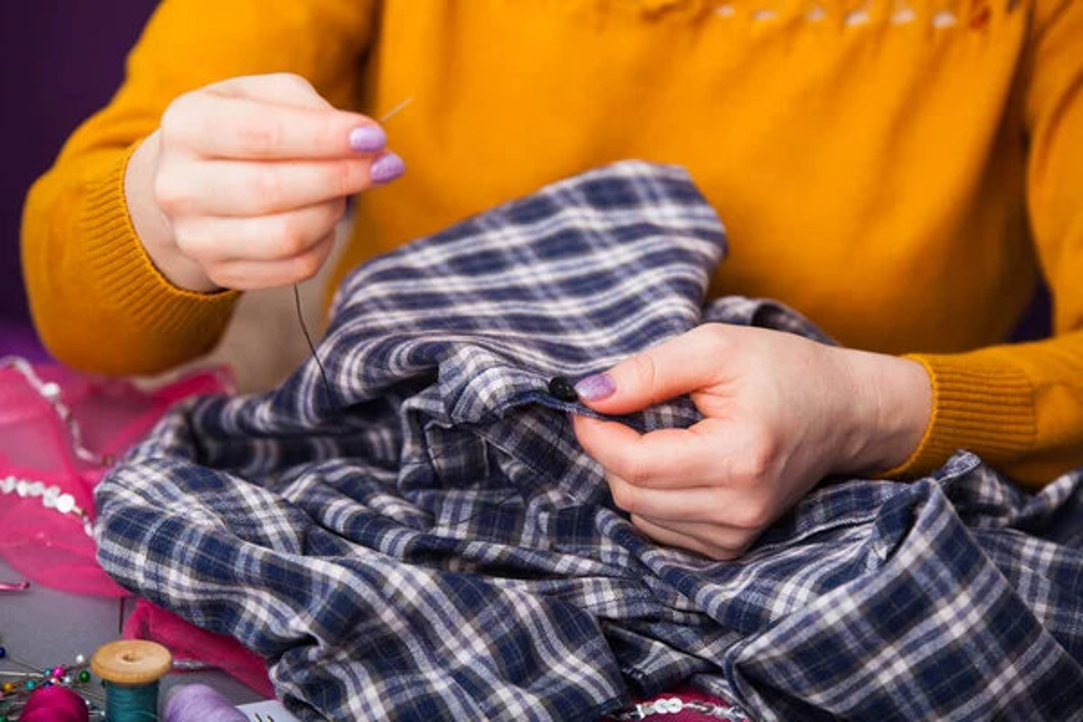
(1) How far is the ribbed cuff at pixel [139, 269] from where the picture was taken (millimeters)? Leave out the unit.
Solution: 665
